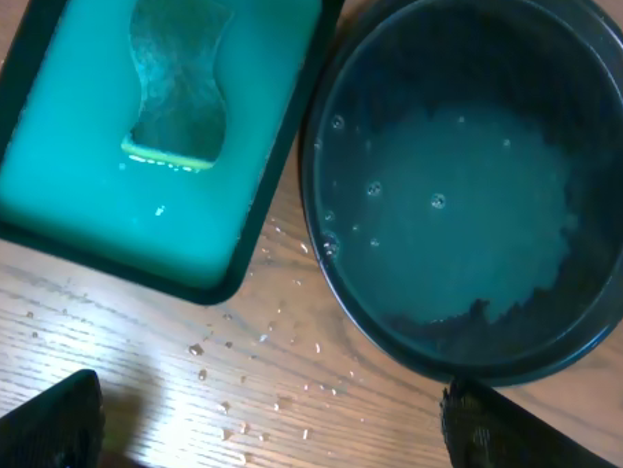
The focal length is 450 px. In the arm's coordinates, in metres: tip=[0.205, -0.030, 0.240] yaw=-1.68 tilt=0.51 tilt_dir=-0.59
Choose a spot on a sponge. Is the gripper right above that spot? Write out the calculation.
Sponge: at (174, 85)
Spot straight below the gripper: (189, 278)
Gap right in the image: about -0.013 m
Gap up in the image: about 0.136 m
Image right, in the arm's axes = (cos(yaw), sin(yaw)) = (cos(-1.68), sin(-1.68)) = (-0.109, -0.994)
Image up, in the arm's axes = (-sin(yaw), cos(yaw)) = (0.994, -0.109)
Move = gap right * image right + gap up * image up = -0.013 * (-0.109, -0.994) + 0.136 * (0.994, -0.109) = (0.137, -0.002) m
New position = tip + move = (0.205, -0.030) + (0.137, -0.002) = (0.342, -0.032) m
Distance to move = sqrt(0.137^2 + (-0.002)^2) = 0.137 m
Lined up (within 0.02 m)? 0.137 >= 0.02, so no
